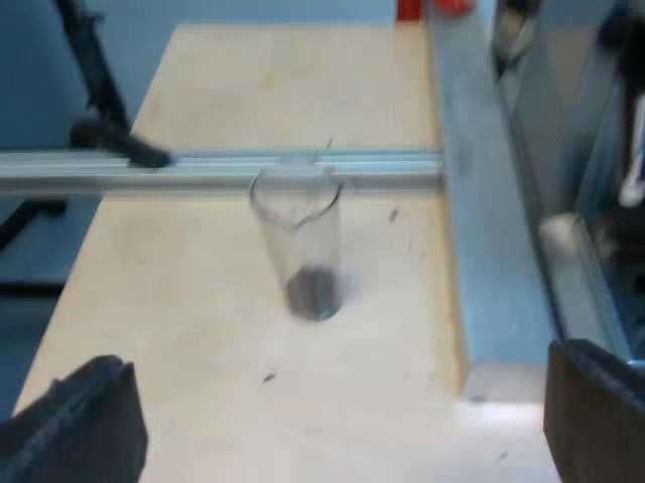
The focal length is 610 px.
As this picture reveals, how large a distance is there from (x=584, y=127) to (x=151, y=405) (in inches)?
12.05

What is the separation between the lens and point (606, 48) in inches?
12.32

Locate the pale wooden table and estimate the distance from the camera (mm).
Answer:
(202,302), 434 mm

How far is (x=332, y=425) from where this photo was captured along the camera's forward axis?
0.369m

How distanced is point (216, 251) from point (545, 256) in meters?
0.236

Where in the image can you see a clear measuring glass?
[298, 245]

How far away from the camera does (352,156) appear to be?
485 millimetres

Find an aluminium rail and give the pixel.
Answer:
(202, 169)

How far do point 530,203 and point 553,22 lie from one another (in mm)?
114

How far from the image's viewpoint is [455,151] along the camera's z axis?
0.451 metres

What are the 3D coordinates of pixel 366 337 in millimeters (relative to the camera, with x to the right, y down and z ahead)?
(24, 54, 407)

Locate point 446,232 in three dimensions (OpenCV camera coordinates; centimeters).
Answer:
(8.7, -1.8, 45.8)

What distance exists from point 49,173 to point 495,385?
0.372 m

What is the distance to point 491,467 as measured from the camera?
0.347m

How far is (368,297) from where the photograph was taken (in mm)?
429

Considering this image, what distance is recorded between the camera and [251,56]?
0.640m

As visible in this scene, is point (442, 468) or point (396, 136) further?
point (396, 136)

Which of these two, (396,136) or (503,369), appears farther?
(396,136)

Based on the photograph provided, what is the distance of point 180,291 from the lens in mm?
442

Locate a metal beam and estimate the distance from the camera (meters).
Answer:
[475,201], 0.415 meters
